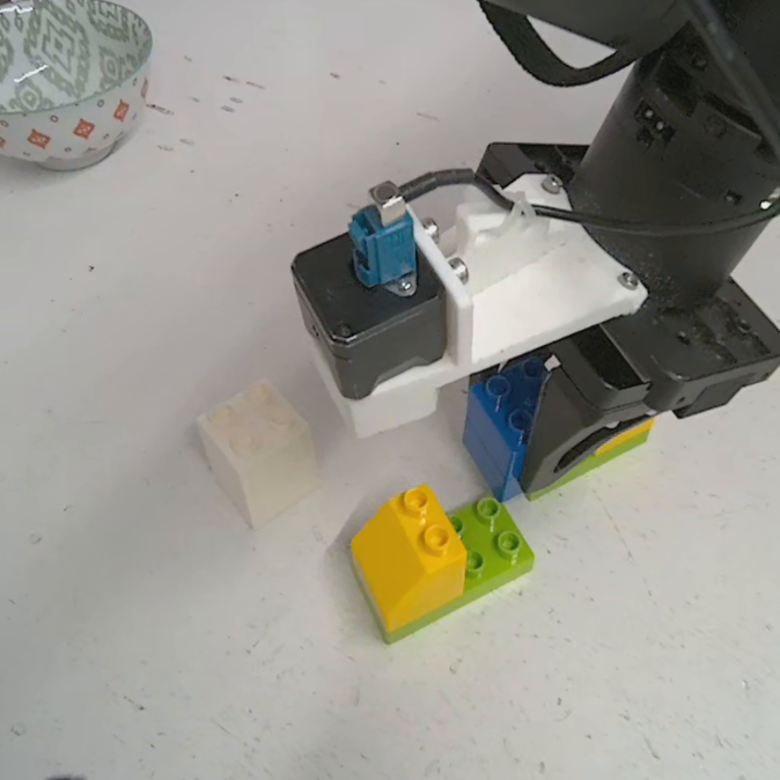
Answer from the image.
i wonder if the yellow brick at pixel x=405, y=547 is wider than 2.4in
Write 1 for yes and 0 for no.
0

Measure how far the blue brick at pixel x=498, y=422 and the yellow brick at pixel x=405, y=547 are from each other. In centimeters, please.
5.9

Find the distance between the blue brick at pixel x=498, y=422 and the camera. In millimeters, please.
294

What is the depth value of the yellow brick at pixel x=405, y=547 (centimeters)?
26.4

